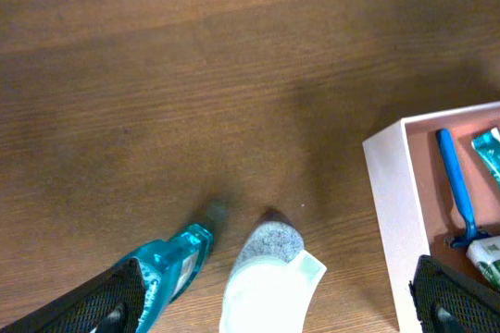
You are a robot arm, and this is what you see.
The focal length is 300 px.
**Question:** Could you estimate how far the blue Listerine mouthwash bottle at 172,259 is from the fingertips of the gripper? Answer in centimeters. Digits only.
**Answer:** 11.3

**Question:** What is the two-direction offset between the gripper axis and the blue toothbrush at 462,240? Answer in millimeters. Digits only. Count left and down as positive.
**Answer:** -174, 119

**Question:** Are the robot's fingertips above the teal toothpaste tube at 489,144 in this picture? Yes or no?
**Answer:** no

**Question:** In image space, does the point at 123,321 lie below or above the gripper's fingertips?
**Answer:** below

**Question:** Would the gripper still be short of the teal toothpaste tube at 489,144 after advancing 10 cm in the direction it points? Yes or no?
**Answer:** yes

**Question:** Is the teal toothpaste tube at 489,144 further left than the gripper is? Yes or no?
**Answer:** no

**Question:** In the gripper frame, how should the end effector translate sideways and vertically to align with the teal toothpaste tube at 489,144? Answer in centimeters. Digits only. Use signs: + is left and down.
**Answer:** -20.6, 3.8

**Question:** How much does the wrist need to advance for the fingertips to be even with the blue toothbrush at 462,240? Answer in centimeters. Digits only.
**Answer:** 15.6

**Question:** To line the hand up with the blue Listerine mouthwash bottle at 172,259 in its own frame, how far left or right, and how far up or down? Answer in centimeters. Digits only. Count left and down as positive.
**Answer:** 6.6, 6.0

